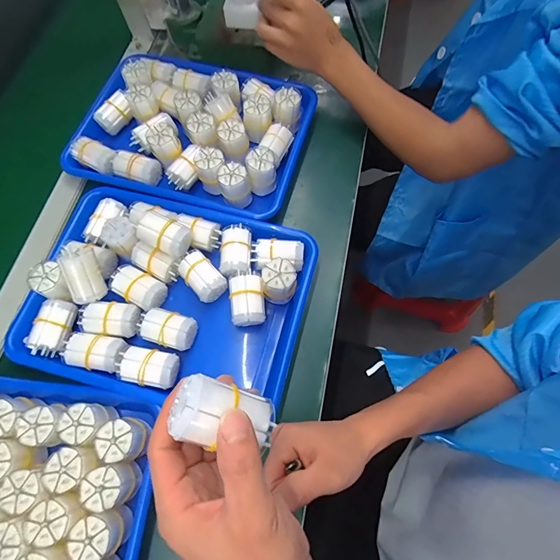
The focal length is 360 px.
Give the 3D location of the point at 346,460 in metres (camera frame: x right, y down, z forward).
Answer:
(0.060, 0.163, 0.323)

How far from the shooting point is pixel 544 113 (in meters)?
0.373

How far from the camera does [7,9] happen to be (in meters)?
0.796

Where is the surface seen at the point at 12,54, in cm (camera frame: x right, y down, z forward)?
(-63.6, -53.8, 85.2)

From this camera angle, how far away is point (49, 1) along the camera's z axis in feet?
2.612

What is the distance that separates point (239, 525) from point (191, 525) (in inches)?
1.26

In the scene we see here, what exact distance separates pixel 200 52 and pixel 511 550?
2.399ft

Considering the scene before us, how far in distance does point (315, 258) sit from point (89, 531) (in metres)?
0.356

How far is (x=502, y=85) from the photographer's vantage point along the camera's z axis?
0.391 metres

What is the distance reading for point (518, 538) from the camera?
0.824ft

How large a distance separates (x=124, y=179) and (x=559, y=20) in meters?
0.537

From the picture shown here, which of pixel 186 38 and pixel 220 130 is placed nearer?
pixel 220 130

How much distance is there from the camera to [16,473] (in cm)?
34.0

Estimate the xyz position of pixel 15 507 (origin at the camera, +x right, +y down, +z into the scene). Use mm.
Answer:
(-243, 209, 329)

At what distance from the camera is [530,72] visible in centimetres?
37.0

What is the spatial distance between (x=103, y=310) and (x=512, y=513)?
43.2cm

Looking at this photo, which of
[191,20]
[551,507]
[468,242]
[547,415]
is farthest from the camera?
[468,242]

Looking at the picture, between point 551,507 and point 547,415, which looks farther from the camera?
point 547,415

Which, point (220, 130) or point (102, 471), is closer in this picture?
point (102, 471)

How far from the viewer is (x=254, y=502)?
193 millimetres

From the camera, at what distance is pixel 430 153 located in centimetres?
48.7

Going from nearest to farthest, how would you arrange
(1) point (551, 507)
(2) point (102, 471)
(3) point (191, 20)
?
1. (1) point (551, 507)
2. (2) point (102, 471)
3. (3) point (191, 20)

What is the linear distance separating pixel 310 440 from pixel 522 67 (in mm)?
434
